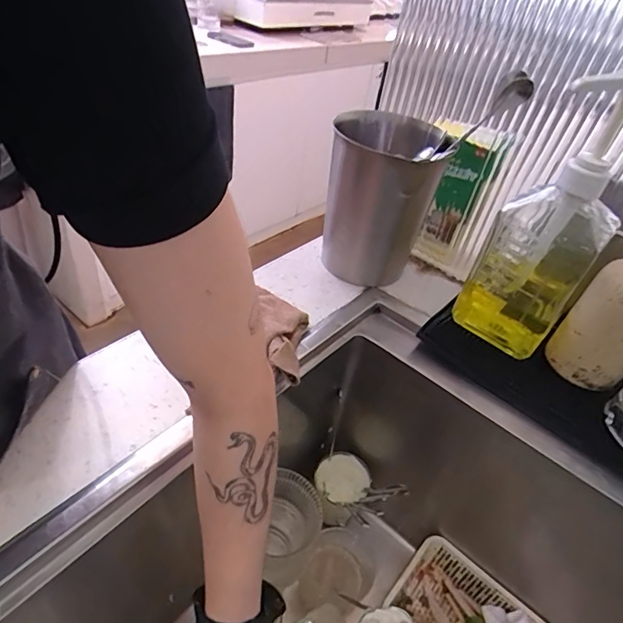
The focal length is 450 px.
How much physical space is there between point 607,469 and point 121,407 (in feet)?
1.496

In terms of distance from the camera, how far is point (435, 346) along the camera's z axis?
1.675ft

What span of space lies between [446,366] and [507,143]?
10.86 inches

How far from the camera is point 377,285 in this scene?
1.928ft

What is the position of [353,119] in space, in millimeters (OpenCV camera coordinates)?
(49, -226, 533)

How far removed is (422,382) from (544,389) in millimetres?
131

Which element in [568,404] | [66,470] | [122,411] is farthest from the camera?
[568,404]

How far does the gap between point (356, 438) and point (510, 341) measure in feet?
0.803

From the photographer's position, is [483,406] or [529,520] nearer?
[483,406]

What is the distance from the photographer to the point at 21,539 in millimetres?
309

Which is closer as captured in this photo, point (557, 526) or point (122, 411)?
point (122, 411)

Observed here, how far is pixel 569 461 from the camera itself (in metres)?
0.446

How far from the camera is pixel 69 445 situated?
368 mm

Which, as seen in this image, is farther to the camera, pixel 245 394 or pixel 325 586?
pixel 325 586

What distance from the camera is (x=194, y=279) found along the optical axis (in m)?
0.226

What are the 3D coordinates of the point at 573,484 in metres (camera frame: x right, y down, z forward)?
(0.281, 0.185, 0.487)

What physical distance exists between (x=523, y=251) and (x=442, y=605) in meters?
0.460

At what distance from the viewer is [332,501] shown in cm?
58.2

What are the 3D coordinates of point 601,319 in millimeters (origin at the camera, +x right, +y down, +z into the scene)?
(287, 7, 449)

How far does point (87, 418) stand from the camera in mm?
389

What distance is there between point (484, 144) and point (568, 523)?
44.6 cm

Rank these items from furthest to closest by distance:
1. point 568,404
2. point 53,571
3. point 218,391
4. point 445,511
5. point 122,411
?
point 445,511, point 568,404, point 122,411, point 53,571, point 218,391

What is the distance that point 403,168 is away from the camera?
47.2 centimetres
